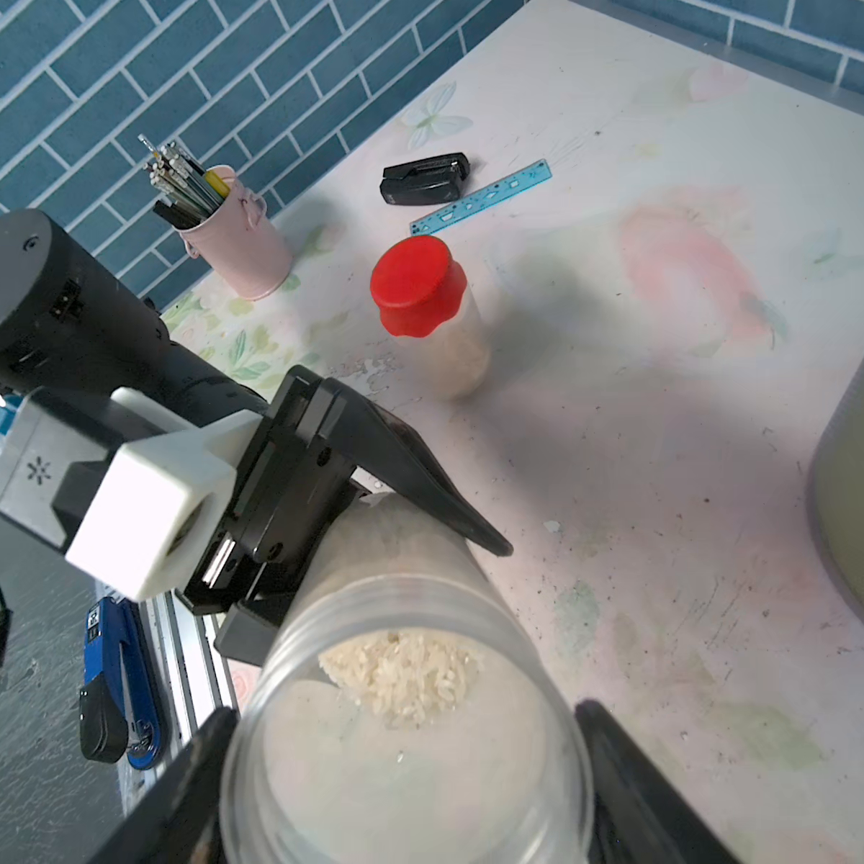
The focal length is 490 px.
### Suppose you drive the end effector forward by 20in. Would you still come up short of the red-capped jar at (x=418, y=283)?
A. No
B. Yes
A.

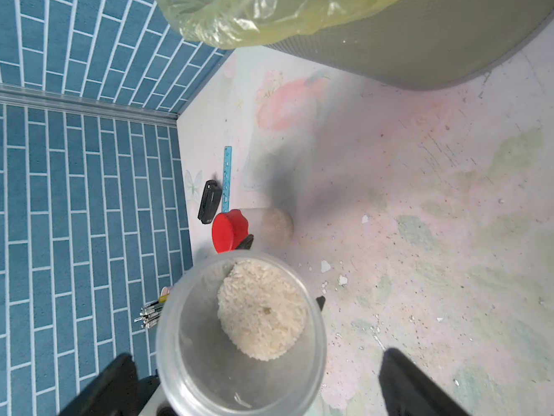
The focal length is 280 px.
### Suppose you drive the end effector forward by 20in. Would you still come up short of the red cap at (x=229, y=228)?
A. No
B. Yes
A.

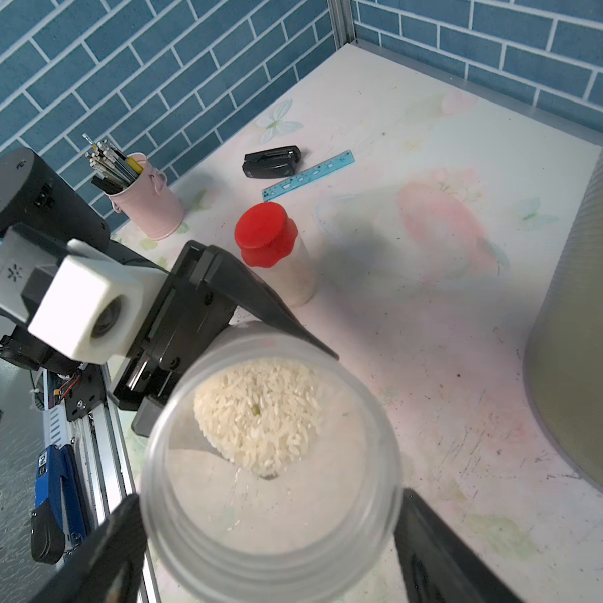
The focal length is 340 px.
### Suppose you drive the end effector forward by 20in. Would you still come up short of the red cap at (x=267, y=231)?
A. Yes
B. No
B.

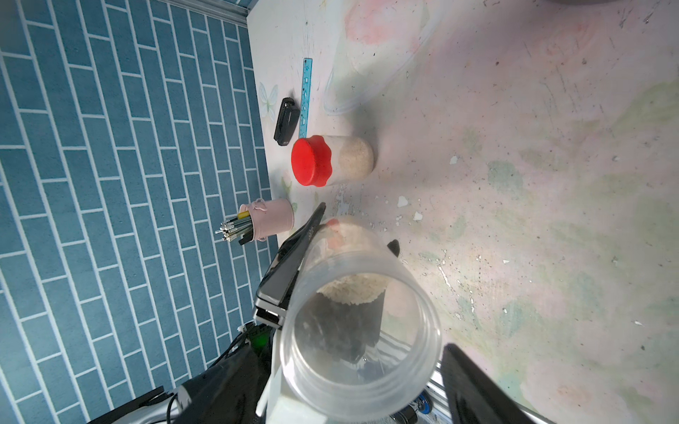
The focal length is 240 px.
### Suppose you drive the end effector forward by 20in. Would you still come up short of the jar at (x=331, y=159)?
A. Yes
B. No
B.

